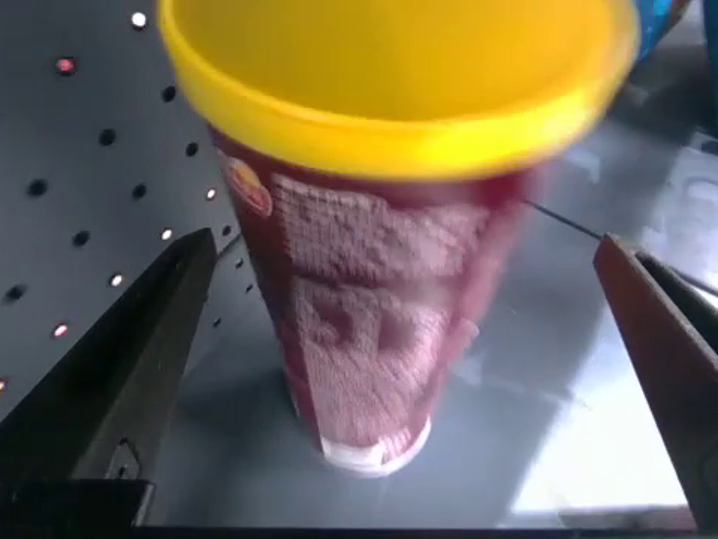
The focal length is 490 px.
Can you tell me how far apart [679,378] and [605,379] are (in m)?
0.177

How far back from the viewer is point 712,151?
0.353m

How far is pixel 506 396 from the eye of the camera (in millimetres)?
245

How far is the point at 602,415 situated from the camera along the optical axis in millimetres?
241

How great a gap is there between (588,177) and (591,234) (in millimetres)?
50

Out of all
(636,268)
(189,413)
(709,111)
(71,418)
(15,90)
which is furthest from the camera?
(709,111)

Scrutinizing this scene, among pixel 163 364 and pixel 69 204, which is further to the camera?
pixel 69 204

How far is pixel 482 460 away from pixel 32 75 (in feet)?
0.741

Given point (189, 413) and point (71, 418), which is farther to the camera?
point (189, 413)

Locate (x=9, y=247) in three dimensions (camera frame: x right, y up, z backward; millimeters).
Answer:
(-114, 7, -160)

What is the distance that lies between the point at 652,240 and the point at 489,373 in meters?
0.147

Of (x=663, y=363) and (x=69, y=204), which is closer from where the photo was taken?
(x=663, y=363)

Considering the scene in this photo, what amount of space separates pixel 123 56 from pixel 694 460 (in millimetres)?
188

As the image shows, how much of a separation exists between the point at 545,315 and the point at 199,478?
0.640 ft

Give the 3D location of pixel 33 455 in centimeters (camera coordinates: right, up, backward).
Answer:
(-4.4, -2.5, -6.7)

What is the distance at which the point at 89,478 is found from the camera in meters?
0.068

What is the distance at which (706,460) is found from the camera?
0.273ft

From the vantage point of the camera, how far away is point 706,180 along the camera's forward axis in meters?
0.337

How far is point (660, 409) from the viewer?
97 mm

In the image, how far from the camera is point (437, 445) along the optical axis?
231 millimetres

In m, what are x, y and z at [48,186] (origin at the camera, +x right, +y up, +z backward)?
(-0.102, 0.027, -0.162)

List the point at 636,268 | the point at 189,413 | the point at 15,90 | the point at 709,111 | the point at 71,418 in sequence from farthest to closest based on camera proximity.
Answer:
the point at 709,111, the point at 189,413, the point at 15,90, the point at 636,268, the point at 71,418

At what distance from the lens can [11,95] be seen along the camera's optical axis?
0.460 feet
